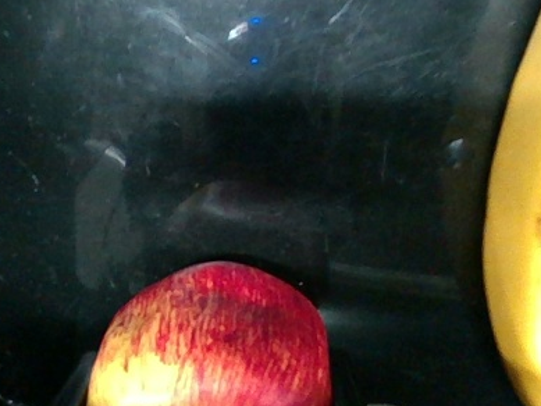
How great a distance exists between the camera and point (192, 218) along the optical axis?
0.170 meters

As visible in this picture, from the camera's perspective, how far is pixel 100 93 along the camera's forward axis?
0.156 meters

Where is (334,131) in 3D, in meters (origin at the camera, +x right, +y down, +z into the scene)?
(0.019, -0.021, 0.160)

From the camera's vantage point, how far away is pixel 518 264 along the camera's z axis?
0.461 feet

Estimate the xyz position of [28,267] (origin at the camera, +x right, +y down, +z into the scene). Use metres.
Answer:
(-0.080, 0.021, 0.176)

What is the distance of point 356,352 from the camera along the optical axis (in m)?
0.186

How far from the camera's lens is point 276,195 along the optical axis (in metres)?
0.167

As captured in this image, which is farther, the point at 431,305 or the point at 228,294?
the point at 431,305

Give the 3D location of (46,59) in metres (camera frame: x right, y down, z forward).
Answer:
(-0.065, -0.042, 0.152)

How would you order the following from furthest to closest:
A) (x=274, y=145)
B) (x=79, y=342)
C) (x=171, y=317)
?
1. (x=79, y=342)
2. (x=274, y=145)
3. (x=171, y=317)

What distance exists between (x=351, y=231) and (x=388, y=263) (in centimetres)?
1.7

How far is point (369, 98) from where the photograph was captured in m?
0.156

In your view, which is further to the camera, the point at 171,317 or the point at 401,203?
the point at 401,203

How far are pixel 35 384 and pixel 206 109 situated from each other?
0.118m

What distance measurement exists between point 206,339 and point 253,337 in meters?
0.012

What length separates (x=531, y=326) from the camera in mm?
143

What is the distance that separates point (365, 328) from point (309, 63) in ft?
0.294

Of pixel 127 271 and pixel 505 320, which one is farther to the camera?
pixel 127 271

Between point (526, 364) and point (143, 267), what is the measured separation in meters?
0.115

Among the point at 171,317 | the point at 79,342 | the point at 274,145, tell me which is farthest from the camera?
the point at 79,342

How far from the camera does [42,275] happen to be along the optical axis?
0.177 metres

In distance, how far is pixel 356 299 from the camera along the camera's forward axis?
0.179 m

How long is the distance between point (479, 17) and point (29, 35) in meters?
0.127
